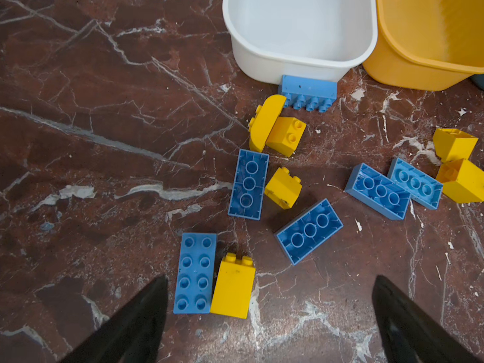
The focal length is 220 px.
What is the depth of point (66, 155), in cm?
22.7
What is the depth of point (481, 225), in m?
0.279
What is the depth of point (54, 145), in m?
0.228
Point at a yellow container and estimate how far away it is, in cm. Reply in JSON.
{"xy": [441, 42], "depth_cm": 33.1}
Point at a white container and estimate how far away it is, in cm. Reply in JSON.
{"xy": [300, 13], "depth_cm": 30.8}
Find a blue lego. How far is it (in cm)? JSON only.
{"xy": [318, 224], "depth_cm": 22.7}
